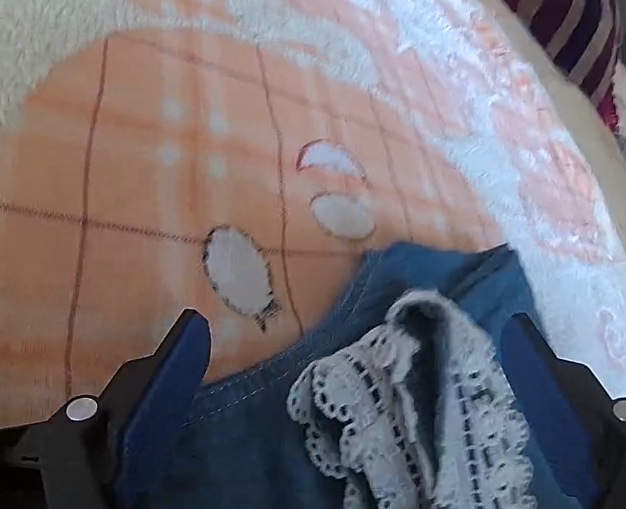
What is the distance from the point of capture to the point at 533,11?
2.769ft

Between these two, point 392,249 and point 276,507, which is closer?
point 276,507

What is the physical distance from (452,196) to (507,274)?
68 millimetres

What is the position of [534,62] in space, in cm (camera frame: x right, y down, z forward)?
(39.8, -34.2, 68.1)

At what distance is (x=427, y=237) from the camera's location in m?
0.225

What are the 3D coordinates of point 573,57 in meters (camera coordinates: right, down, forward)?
(0.624, -0.465, 0.865)

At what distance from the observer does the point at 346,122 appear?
22.0 centimetres

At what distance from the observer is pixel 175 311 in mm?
127

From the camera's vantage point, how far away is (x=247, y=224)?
6.18 inches

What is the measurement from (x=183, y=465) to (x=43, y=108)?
11.2 cm

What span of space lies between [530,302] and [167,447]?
0.644 ft

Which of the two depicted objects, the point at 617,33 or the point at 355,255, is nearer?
the point at 355,255

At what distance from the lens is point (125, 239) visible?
12.5 centimetres

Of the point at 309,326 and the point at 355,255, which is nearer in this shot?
the point at 309,326

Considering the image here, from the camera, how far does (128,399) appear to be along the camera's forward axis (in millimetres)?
78

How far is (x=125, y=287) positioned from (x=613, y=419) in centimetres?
12.2

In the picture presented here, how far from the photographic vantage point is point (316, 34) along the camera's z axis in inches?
9.34

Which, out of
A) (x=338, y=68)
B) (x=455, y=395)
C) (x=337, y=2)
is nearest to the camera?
(x=455, y=395)

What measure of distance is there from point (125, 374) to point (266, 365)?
0.051 metres

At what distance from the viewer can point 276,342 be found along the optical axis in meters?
0.146

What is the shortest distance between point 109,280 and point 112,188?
0.097 feet

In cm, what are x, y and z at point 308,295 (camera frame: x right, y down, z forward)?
(-0.2, 1.5, 16.2)

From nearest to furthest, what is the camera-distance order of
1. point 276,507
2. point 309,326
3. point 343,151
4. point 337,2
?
point 276,507, point 309,326, point 343,151, point 337,2
